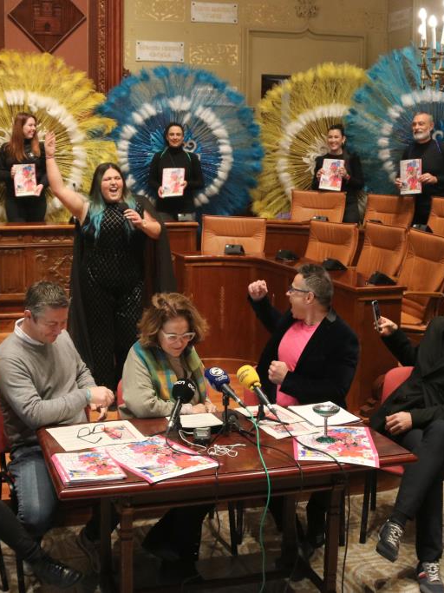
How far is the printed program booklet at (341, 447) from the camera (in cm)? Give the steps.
Opposite edges: (292, 445), (378, 453)
True span across the view ≈ 31.2 cm
Apparent span = sqrt((378 - 292)^2 + (453 - 445)^2) = 86 px
Focal length ≈ 890 px
Distance from the camera = focal length * true span / apparent span = 890 * 31.2 / 86 = 322.9 cm
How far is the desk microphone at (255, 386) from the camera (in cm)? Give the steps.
Opposite edges: (252, 366), (278, 419)
True span across the view ≈ 22.2 cm
Apparent span = sqrt((278 - 252)^2 + (419 - 366)^2) = 59 px
Distance from the camera = focal length * true span / apparent span = 890 * 22.2 / 59 = 334.9 cm
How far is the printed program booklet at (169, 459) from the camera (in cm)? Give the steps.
Opposite edges: (106, 448), (218, 464)
True span across the view ≈ 39.4 cm
Apparent span = sqrt((218 - 106)^2 + (464 - 448)^2) = 113 px
Distance from the camera = focal length * true span / apparent span = 890 * 39.4 / 113 = 310.3 cm
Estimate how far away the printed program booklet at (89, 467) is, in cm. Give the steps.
Opposite edges: (51, 457), (126, 476)
True span across the view ≈ 26.1 cm
Apparent span = sqrt((126 - 51)^2 + (476 - 457)^2) = 77 px
Distance from the camera = focal length * true span / apparent span = 890 * 26.1 / 77 = 301.7 cm
